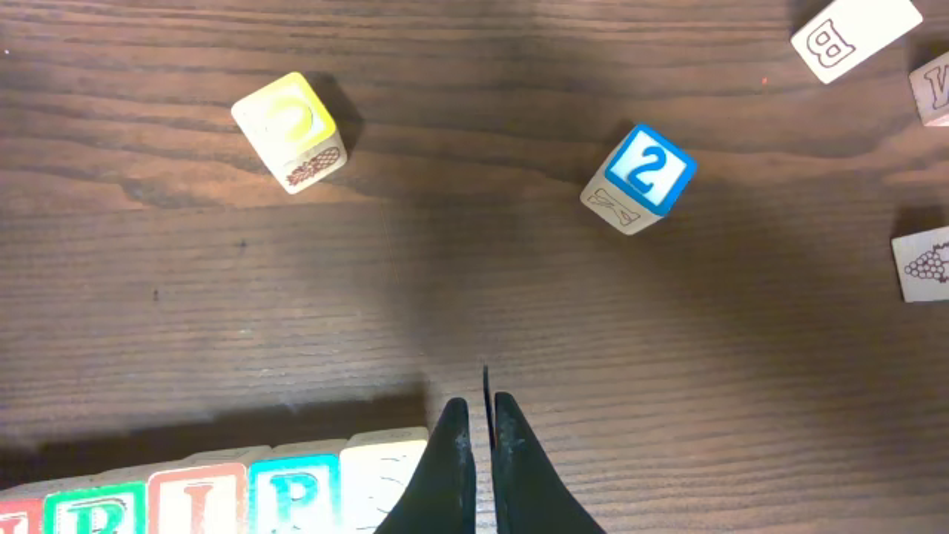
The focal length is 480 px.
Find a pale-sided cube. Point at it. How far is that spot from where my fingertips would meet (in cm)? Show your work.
Where the fingertips would meet: at (468, 441), depth: about 9.5 cm
Pale-sided cube: at (282, 116), depth: about 17.8 cm
Forward = object depth - fingertip depth = 17.8 - 9.5 = 8.3 cm
Right of the fingertips: about -6.9 cm
Down from the fingertips: about -9.0 cm
Straight-line distance = sqrt(forward^2 + right^2 + down^2) = sqrt(8.3^2 + (-6.9)^2 + (-9.0)^2) = 14.1 cm
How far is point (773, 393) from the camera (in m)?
0.209
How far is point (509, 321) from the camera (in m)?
0.203
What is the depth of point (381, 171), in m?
0.210
